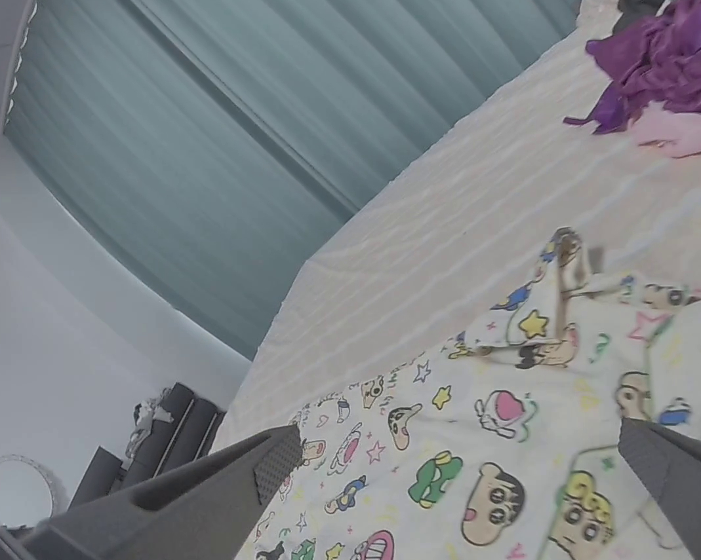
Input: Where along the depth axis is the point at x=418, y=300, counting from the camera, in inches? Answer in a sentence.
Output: From where the picture was taken, the point at x=418, y=300 is about 18.0 in away.
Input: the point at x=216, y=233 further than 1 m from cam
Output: yes
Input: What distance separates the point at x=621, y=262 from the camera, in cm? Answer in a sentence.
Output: Looking through the camera, the point at x=621, y=262 is about 20.5 cm away.
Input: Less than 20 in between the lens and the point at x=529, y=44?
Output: no
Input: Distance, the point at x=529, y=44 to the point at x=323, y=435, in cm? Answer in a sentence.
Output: A string stretched from the point at x=529, y=44 to the point at x=323, y=435 would measure 150.1 cm.
